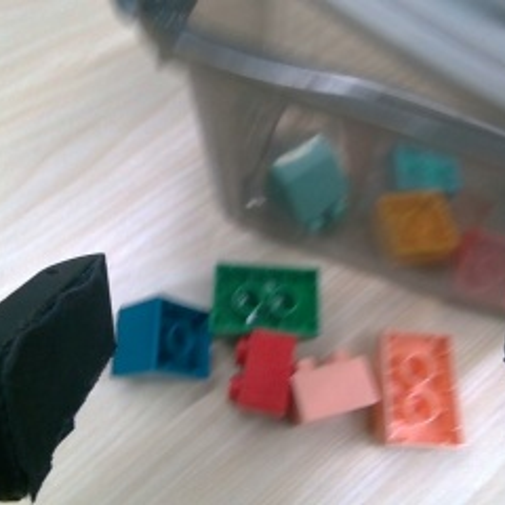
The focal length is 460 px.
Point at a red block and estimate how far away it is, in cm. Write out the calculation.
Pixel: (264, 352)
Opposite edges: (256, 411), (270, 330)
Span in pixels = √((270 − 256)² + (411 − 330)²) = 82 px
Actual span ≈ 3.2 cm
Depth = focal length × actual span / span in pixels = 460 × 3.2 / 82 = 18.0 cm
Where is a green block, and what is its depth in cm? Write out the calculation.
Pixel: (266, 295)
Opposite edges: (215, 300), (318, 300)
Span in pixels = 318 − 215 = 103 px
Actual span ≈ 4.7 cm
Depth = focal length × actual span / span in pixels = 460 × 4.7 / 103 = 21.0 cm
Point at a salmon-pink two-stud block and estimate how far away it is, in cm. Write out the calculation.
Pixel: (335, 390)
Opposite edges: (294, 394), (372, 376)
Span in pixels = √((372 − 294)² + (394 − 376)²) = 80 px
Actual span ≈ 3.3 cm
Depth = focal length × actual span / span in pixels = 460 × 3.3 / 80 = 19.0 cm
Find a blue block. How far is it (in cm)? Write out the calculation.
Pixel: (160, 327)
Opposite edges: (160, 371), (164, 300)
Span in pixels = √((164 − 160)² + (371 − 300)²) = 71 px
Actual span ≈ 3.1 cm
Depth = focal length × actual span / span in pixels = 460 × 3.1 / 71 = 20.1 cm
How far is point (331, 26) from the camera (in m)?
0.314
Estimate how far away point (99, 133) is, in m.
0.263
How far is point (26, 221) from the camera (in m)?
0.237
